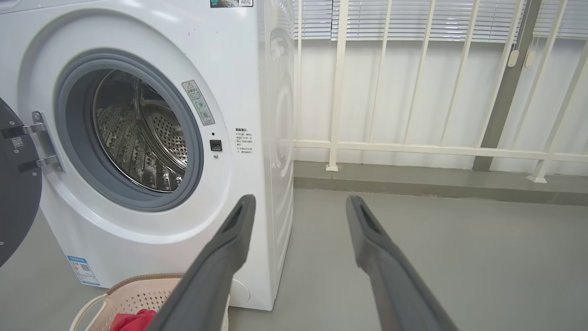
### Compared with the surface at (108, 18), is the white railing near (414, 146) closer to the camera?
no

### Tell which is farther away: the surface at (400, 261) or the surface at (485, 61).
the surface at (485, 61)

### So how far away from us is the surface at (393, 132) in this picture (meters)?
around 1.41 metres

